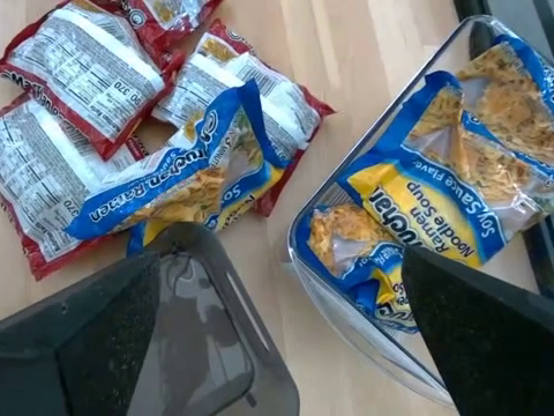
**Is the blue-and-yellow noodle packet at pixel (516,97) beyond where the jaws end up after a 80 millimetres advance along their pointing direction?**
yes

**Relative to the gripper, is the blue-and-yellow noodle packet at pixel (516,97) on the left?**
no

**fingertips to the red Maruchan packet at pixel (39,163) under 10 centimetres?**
no

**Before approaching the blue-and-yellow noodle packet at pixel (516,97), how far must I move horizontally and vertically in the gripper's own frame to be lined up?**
185 millimetres right and 36 millimetres up

